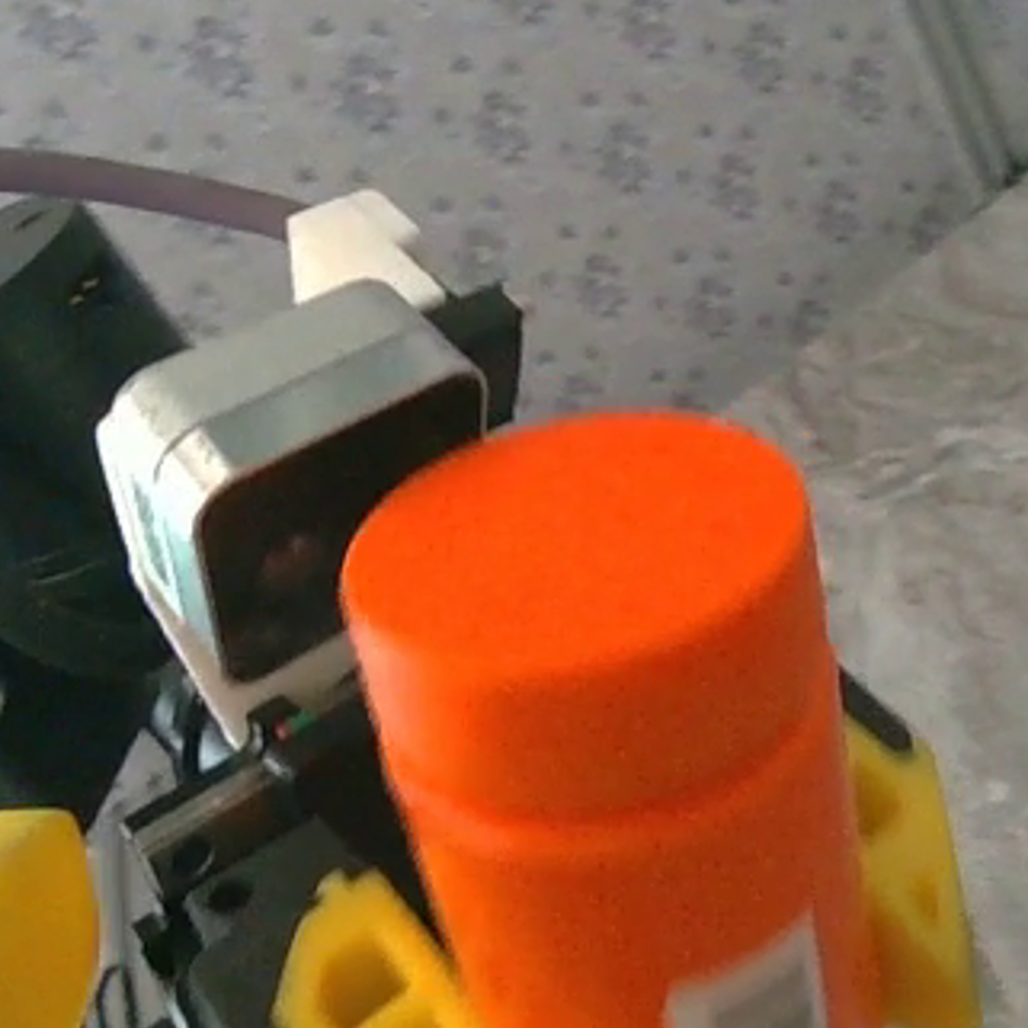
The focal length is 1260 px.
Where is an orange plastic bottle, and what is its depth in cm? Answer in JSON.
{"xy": [581, 603], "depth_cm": 12.0}
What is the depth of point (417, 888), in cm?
16.9
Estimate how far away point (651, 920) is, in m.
0.124
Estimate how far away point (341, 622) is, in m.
0.171
